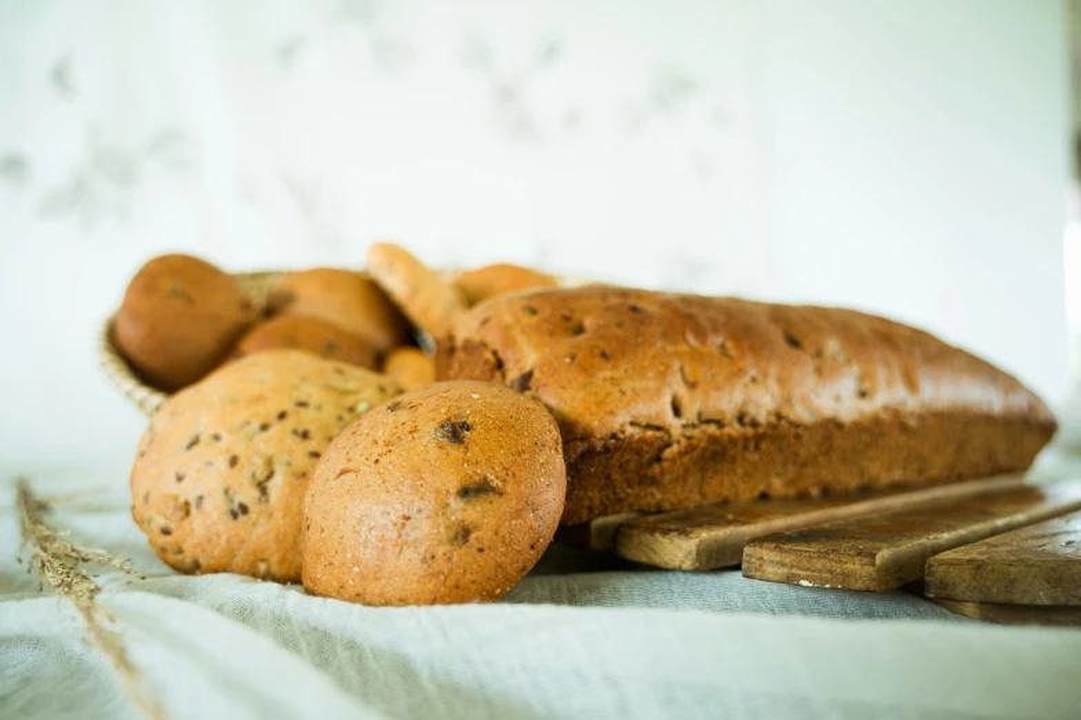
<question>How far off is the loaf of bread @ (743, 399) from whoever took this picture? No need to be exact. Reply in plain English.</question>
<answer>Looks like 41 centimeters.</answer>
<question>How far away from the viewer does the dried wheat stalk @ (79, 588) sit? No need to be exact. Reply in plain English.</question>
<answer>I'd estimate 31 centimeters.</answer>
